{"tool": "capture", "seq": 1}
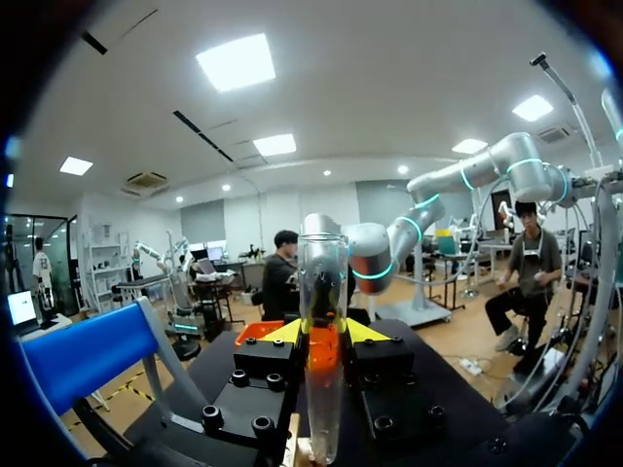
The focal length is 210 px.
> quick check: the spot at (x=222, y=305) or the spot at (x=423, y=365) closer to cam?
the spot at (x=423, y=365)
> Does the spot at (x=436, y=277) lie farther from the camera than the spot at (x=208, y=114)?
yes
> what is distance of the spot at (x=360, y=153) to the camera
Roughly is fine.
3.7 m
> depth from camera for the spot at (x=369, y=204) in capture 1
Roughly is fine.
5.4 m
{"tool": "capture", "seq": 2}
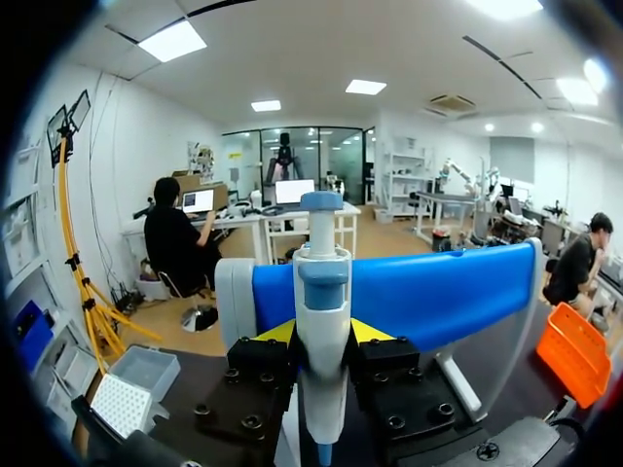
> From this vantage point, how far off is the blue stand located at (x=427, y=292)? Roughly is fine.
0.1 m
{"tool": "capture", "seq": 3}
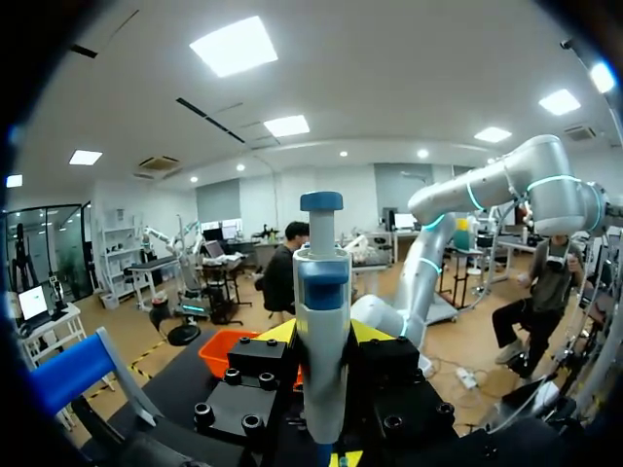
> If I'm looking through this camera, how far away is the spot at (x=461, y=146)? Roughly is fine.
3.2 m
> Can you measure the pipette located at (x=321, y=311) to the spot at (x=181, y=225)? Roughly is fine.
3.3 m
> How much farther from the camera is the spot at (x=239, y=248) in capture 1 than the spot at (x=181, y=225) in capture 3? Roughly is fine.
2.6 m
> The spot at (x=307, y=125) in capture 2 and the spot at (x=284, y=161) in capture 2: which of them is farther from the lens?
the spot at (x=307, y=125) in capture 2
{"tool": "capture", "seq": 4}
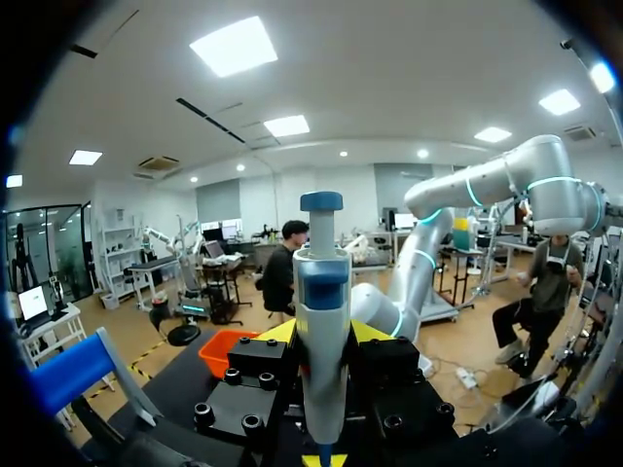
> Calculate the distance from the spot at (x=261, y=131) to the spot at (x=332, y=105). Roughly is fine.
1.2 m
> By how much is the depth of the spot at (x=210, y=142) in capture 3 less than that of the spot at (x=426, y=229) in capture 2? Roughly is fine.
0.9 m
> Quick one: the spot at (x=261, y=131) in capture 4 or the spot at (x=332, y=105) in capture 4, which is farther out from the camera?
the spot at (x=261, y=131) in capture 4
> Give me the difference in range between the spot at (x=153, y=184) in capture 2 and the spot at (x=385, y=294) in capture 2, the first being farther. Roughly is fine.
2.0 m
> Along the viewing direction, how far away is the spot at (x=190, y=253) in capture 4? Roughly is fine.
2.7 m
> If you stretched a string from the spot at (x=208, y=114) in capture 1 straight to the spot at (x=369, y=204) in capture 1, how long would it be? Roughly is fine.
4.5 m
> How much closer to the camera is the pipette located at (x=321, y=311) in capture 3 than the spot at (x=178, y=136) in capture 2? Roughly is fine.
2.5 m
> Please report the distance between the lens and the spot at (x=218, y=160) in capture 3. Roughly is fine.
3.6 m
